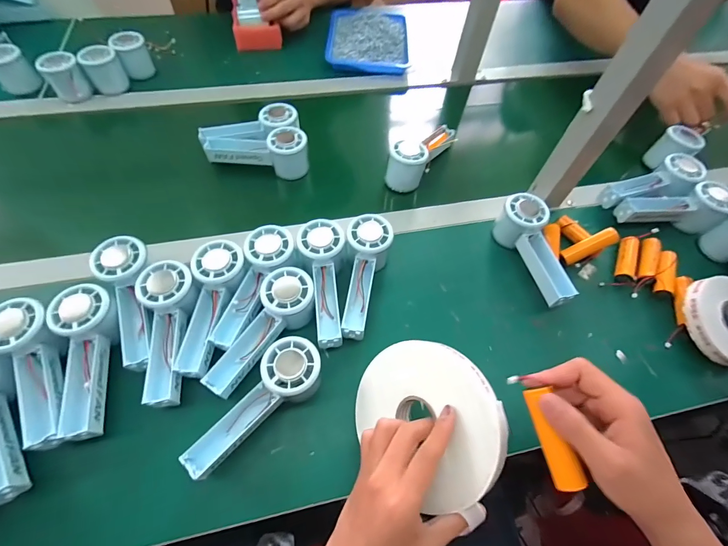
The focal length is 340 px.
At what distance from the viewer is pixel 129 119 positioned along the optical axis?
65.7 centimetres

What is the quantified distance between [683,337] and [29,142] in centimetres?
115.7

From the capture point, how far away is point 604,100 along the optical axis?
386 millimetres

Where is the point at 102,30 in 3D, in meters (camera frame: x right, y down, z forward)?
(-0.560, -0.520, 0.731)

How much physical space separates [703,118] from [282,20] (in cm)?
79.0

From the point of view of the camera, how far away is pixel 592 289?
0.459 metres

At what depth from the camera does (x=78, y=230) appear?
853mm

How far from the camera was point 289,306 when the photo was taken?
1.204ft

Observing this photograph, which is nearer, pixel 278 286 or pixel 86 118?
pixel 278 286

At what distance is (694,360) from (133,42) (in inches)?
39.05

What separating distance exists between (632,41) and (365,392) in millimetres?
447

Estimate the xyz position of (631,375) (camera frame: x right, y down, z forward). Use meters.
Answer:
(0.318, 0.122, 0.405)

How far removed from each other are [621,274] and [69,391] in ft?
2.178

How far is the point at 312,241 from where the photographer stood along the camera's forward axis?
0.410 metres

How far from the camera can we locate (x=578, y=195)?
53.7cm

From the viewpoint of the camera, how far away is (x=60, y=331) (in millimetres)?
344

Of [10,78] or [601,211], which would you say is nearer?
[601,211]

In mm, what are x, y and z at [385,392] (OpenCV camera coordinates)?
(20, 116, 330)

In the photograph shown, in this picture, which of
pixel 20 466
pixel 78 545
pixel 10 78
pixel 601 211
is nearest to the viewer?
pixel 20 466

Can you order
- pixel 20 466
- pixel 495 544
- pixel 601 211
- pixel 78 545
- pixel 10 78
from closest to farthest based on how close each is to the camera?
pixel 20 466 < pixel 78 545 < pixel 495 544 < pixel 601 211 < pixel 10 78

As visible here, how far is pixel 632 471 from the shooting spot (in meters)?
0.227

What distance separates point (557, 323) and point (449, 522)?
10.85 inches
